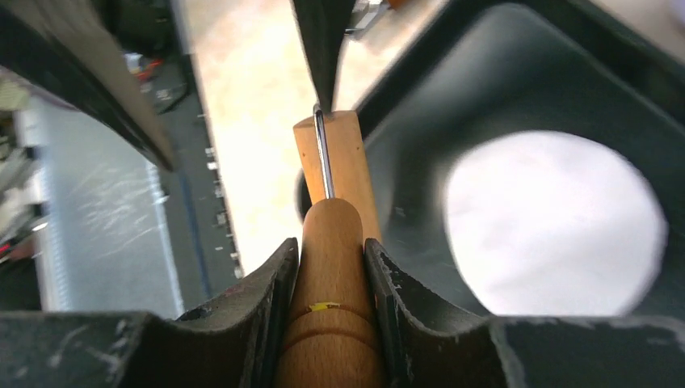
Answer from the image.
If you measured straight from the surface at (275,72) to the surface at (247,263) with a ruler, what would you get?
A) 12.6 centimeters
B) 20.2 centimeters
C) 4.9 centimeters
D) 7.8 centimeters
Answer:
B
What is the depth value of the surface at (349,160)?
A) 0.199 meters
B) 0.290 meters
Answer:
A
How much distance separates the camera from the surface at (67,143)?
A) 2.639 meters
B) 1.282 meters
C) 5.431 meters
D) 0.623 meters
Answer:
D
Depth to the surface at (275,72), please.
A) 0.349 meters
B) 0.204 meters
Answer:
A
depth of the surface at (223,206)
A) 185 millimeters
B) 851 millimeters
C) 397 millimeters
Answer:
C
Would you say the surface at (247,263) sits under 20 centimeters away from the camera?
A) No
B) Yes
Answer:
A
